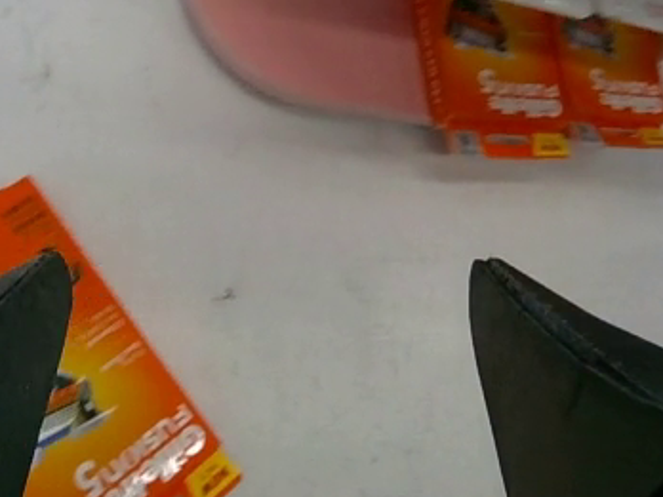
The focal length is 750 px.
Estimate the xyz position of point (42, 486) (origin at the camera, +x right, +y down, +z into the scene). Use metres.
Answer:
(-0.138, 0.113, 0.361)

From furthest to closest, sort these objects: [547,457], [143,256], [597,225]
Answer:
[597,225] > [143,256] > [547,457]

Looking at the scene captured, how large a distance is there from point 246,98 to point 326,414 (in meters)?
0.20

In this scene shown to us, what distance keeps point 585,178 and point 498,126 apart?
0.13m

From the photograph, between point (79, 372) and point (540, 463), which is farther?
point (79, 372)

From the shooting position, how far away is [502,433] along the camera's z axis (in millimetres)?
134

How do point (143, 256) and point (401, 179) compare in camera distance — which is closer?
point (143, 256)

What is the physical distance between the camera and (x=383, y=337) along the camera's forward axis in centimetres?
48.4

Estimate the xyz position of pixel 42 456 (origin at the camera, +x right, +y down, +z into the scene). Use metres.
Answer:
(-0.139, 0.100, 0.363)

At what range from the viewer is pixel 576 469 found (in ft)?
0.33

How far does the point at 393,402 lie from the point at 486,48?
0.795 feet

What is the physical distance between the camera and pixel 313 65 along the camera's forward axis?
474 mm

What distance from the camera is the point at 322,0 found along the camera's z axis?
1.600 feet

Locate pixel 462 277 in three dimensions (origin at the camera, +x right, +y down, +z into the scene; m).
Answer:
(0.089, 0.019, 0.519)

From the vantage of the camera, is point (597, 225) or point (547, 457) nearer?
point (547, 457)

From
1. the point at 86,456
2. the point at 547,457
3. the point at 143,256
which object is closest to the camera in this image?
the point at 547,457

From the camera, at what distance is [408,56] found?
50.7cm

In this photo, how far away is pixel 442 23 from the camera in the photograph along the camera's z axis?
0.49 meters

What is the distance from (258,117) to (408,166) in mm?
113

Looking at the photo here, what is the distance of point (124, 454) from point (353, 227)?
200 millimetres

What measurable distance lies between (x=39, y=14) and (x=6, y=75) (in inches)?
1.78

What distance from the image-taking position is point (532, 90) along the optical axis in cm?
51.4

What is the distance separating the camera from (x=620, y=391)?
0.282ft
